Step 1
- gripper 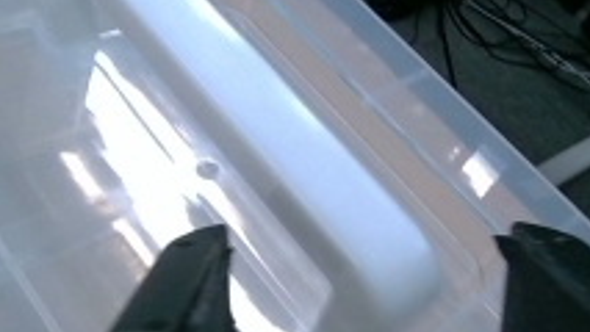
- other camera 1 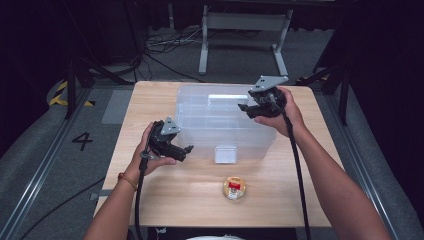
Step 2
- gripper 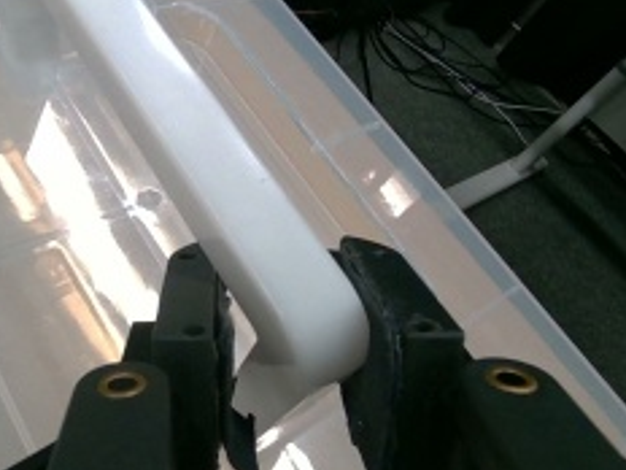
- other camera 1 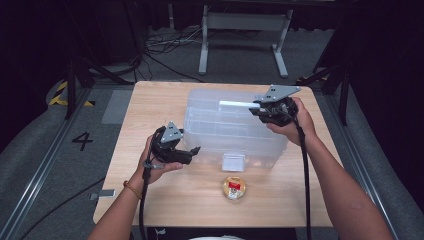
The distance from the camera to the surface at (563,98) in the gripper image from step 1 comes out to 170 cm.
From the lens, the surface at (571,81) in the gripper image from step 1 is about 176 cm away.
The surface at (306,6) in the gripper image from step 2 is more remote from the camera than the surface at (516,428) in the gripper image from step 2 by 157 cm.
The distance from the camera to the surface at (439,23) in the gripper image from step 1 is 174 cm.
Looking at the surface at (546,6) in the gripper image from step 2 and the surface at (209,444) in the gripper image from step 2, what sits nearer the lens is the surface at (209,444) in the gripper image from step 2.
